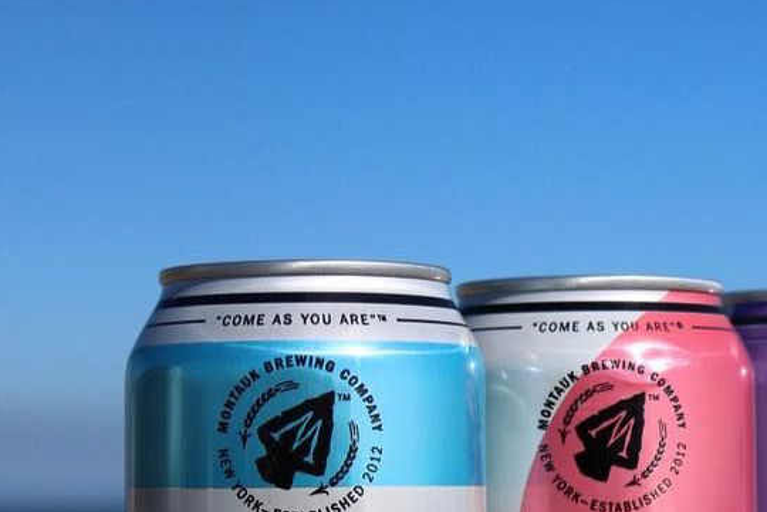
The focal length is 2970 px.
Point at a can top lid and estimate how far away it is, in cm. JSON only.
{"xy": [303, 270], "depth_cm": 54.6}
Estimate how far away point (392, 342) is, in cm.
54.1
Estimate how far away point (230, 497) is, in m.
0.537
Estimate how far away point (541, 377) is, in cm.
57.1
